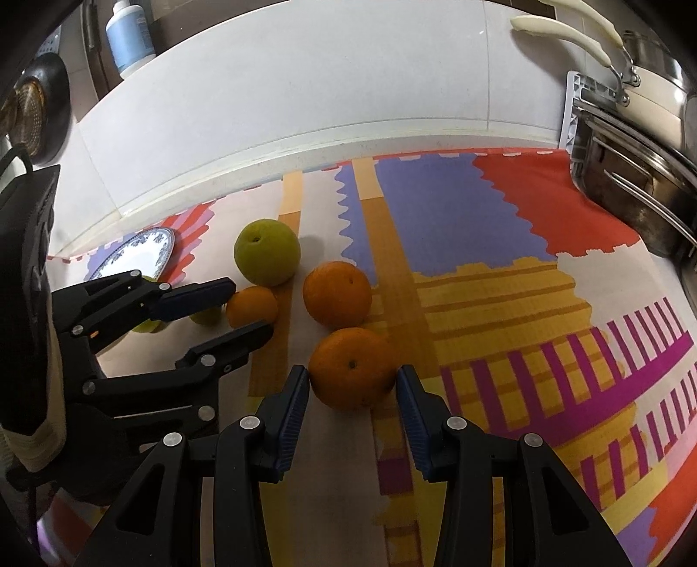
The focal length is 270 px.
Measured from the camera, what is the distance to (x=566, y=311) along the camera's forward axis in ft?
0.480

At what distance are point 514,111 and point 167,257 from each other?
0.470 meters

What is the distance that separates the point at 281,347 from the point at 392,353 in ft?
0.253

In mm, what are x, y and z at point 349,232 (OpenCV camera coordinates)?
(-3, -59, 231)

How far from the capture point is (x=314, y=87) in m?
0.235

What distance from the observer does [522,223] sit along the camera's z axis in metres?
0.210

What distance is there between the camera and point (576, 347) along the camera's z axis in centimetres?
12.8

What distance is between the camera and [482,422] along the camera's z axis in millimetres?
116

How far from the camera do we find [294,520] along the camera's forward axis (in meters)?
0.097

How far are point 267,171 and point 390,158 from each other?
0.154m

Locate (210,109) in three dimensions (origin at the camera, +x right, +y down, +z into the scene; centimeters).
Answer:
(-17.5, -23.4, 23.3)

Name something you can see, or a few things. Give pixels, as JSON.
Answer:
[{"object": "small green fruit", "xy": [207, 315]}, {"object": "blue-labelled bottle", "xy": [129, 37]}]

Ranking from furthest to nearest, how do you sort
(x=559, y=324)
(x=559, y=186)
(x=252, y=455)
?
(x=559, y=186) → (x=559, y=324) → (x=252, y=455)

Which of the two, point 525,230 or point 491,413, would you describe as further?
point 525,230

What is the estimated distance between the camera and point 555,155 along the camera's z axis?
248 millimetres

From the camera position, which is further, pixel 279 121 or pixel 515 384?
pixel 279 121

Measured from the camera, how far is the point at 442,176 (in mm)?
271

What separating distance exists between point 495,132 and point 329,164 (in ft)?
0.750
